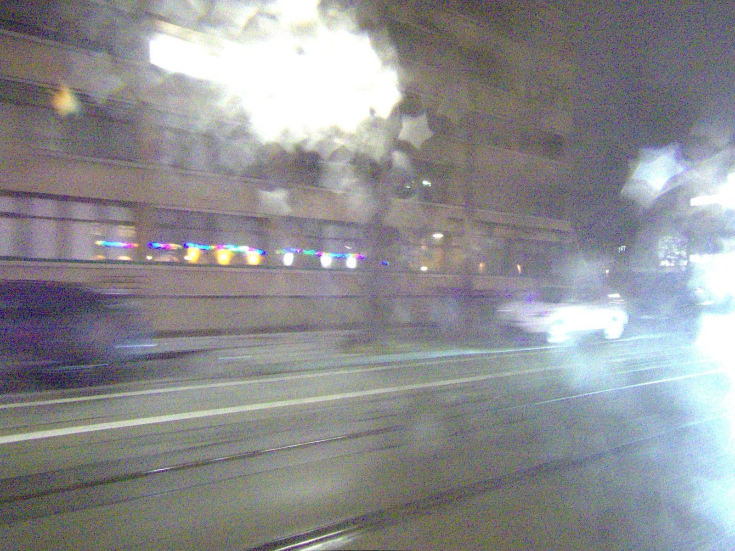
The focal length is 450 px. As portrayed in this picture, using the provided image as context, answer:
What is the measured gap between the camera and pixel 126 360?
7.28 metres

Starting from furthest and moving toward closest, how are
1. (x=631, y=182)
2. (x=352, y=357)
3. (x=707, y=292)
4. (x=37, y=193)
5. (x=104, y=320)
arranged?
(x=707, y=292) → (x=37, y=193) → (x=631, y=182) → (x=352, y=357) → (x=104, y=320)

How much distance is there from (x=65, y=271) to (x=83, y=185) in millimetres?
3452

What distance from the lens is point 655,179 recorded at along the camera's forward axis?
16.6m

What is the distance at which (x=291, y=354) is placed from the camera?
29.6 ft

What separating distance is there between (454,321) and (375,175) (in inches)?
324

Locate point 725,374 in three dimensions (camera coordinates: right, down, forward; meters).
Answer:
(6.02, 1.60, 7.65)

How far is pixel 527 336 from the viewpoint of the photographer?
13.1 meters

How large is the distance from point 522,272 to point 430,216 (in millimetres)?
9321

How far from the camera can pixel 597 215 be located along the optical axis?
17.6m

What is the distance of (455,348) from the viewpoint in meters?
10.6

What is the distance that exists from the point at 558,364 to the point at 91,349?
26.2ft

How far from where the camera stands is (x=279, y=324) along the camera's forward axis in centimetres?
1337

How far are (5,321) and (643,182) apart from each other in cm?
1875

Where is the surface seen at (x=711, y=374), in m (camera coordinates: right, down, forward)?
(5.78, 1.60, 7.64)

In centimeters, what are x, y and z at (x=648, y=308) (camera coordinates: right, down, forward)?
(1013, 113, 1642)

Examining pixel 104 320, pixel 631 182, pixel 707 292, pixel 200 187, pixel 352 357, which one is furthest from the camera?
pixel 707 292

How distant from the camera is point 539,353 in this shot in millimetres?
10279

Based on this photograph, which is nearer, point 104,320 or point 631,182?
point 104,320

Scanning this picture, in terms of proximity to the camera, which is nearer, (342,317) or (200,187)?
(342,317)

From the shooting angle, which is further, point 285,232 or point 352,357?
point 285,232

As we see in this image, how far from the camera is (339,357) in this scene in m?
8.93

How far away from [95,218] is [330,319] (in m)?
11.9
